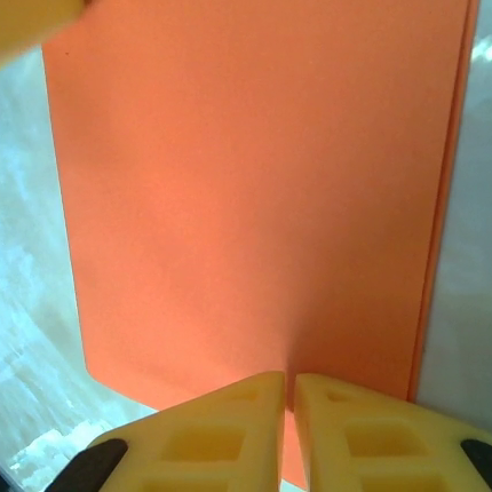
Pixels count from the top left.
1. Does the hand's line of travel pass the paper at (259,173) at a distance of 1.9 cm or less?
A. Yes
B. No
B
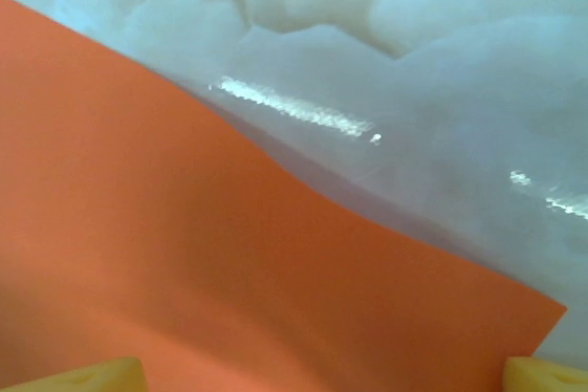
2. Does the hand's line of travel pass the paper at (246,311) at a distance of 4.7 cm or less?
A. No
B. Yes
B
